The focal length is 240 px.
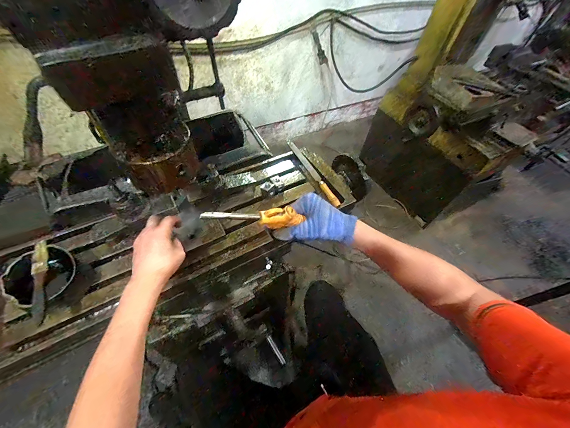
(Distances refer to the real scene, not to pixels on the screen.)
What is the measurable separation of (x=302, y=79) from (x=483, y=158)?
125.3 centimetres

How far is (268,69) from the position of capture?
63.53 inches

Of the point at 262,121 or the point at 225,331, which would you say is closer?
the point at 225,331

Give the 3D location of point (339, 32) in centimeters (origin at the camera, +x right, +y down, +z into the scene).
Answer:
(36.3, -120.3, 161.5)

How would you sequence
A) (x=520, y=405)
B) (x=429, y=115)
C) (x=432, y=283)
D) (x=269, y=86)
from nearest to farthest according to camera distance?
1. (x=520, y=405)
2. (x=432, y=283)
3. (x=429, y=115)
4. (x=269, y=86)

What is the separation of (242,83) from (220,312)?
149.0cm

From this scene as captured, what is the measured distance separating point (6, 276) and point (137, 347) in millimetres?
312

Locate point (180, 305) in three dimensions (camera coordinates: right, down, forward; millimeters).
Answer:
(-249, 217, 579)

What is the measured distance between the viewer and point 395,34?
1938 millimetres

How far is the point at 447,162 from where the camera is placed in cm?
138.9

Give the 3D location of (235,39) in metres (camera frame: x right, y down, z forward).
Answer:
(-0.285, -1.008, 1.403)

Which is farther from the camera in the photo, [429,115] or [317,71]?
[317,71]

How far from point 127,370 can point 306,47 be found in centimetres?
186.8

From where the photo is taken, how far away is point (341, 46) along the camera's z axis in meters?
1.727

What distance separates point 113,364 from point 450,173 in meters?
1.638

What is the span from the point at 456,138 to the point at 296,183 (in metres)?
1.088

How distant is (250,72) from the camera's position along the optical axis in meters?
1.575

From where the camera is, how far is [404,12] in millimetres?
1792

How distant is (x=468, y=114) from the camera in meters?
1.079

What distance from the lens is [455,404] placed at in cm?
24.3

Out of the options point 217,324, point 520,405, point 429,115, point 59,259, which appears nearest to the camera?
point 520,405

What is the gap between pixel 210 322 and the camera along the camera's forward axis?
1.995ft

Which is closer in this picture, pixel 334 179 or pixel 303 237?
pixel 303 237
